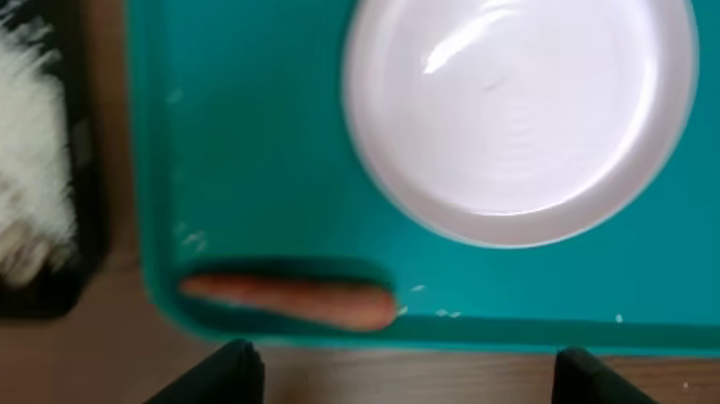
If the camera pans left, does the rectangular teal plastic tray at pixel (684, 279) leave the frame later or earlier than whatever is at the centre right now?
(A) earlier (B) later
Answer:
A
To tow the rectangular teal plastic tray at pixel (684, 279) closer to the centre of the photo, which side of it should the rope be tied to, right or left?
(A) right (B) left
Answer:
B
